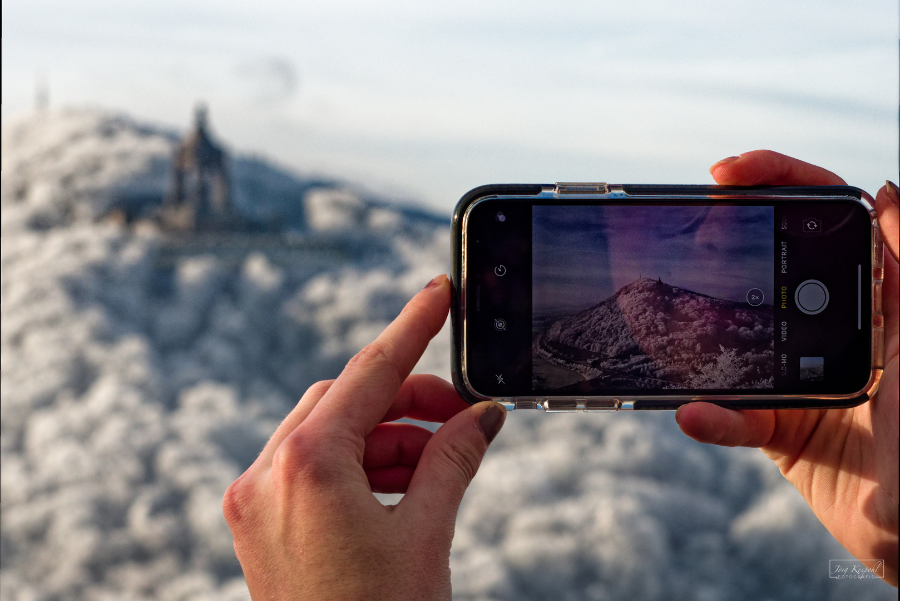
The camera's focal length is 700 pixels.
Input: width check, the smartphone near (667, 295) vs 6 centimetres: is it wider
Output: yep
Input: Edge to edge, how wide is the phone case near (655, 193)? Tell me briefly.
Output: Approximately 7.6 centimetres.
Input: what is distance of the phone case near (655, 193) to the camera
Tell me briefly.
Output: Roughly 24.3 centimetres from the viewpoint.
